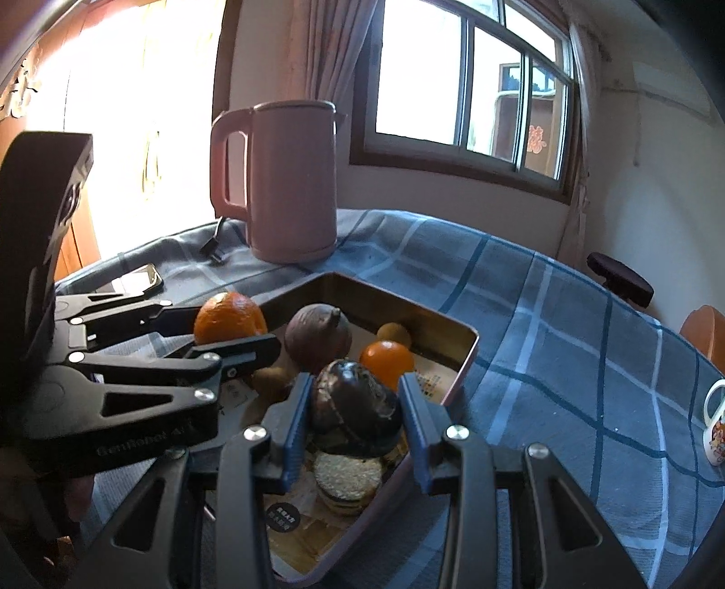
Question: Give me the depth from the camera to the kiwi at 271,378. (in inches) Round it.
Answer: 7 inches

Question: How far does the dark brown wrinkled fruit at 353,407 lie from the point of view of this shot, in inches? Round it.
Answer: 4 inches

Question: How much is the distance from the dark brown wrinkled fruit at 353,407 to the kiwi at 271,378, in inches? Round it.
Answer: 4 inches

